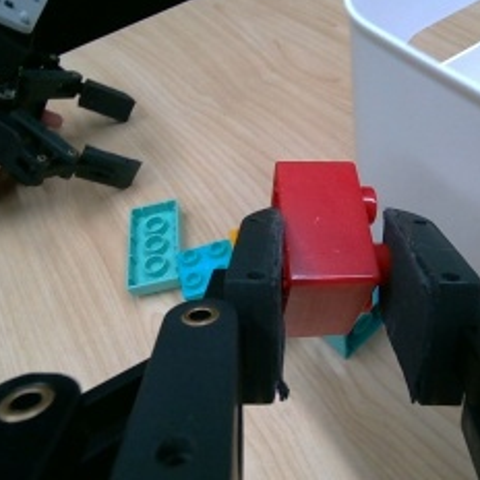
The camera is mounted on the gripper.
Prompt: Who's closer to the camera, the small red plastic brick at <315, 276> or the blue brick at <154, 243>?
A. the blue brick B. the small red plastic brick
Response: B

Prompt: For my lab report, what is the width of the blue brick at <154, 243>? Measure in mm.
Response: 31 mm

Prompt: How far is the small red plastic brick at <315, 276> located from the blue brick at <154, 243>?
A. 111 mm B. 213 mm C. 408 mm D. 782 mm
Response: B

